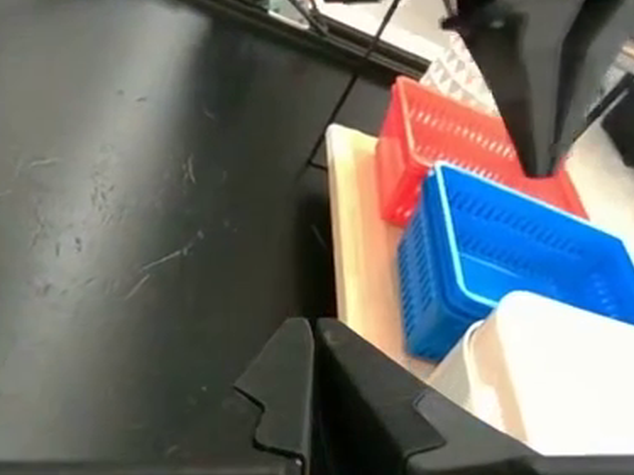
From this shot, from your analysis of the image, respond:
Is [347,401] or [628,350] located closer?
[347,401]

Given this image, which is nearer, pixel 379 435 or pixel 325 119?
pixel 379 435

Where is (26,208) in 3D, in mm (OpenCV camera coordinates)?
(-186, -19, 339)

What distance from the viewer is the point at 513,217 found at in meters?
0.374

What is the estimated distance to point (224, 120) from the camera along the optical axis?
48.6 cm

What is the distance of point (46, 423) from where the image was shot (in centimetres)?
26.3

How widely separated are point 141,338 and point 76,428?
6.3 cm

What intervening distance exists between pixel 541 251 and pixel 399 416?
14.07 inches

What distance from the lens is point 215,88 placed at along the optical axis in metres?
0.511

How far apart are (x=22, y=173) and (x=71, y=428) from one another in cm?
18.1

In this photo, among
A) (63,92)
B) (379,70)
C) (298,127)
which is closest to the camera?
(63,92)

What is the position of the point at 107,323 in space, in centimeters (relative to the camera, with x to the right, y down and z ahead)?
(-12.3, 5.0, 31.2)

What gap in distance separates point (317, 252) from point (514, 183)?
0.197 m

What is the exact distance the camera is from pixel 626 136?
10.886ft

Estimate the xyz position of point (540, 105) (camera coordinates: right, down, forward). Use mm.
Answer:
(78, -46, 203)

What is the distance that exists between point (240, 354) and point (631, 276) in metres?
0.253

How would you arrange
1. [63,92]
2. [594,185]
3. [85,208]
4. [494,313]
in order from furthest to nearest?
[594,185]
[63,92]
[85,208]
[494,313]

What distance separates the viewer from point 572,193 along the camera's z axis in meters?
0.439

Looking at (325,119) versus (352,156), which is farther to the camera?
(325,119)

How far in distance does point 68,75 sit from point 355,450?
44.9cm

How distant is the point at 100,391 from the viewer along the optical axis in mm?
286

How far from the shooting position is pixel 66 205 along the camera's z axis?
35.5cm

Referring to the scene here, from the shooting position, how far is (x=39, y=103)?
40.4 cm
